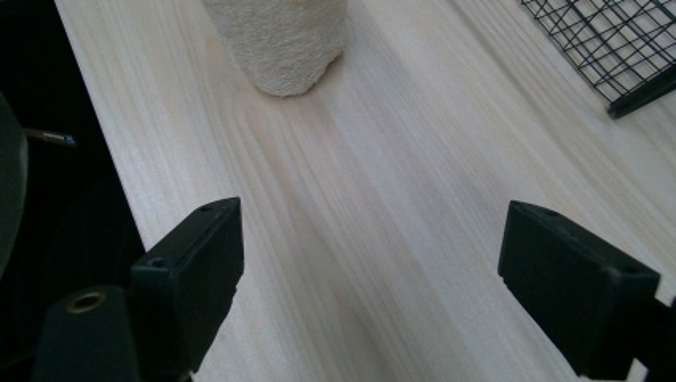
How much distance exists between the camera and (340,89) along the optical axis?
0.18m

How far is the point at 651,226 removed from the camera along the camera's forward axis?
0.541ft

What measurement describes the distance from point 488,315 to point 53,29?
15.81 inches

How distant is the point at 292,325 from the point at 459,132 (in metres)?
0.12

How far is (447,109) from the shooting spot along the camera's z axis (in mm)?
183

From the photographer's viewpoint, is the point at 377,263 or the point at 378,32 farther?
the point at 378,32

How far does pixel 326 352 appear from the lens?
14.5 cm

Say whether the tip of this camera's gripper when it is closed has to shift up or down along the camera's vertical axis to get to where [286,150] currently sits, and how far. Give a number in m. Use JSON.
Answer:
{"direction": "up", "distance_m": 0.027}

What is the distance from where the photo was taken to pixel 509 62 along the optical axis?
19.3 cm

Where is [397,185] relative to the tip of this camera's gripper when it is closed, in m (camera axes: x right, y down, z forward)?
(0.020, -0.009, 0.056)

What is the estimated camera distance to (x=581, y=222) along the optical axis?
16.5cm

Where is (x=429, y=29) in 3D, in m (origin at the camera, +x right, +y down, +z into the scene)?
(0.053, -0.093, 0.199)

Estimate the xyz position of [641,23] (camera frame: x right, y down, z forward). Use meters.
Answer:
(0.181, -0.100, 0.205)

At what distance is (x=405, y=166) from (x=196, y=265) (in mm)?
123

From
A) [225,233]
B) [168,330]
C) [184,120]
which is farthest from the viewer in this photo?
[184,120]

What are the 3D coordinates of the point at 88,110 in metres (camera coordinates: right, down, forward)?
(-0.228, -0.074, 0.315)

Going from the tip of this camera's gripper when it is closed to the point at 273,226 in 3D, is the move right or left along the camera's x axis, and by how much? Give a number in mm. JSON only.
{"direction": "left", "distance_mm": 38}

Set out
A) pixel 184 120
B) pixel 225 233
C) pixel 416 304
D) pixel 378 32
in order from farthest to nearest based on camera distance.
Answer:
pixel 378 32
pixel 184 120
pixel 416 304
pixel 225 233

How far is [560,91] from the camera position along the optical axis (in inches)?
7.40

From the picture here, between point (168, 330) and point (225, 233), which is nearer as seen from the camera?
point (168, 330)

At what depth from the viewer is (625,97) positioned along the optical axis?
184 millimetres

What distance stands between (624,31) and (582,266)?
210 millimetres

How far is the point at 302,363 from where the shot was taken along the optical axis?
0.14 meters

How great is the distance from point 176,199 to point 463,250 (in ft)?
0.45

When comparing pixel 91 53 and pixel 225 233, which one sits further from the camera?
pixel 91 53

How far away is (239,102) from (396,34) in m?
0.10

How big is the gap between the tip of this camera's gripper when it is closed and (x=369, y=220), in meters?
0.05
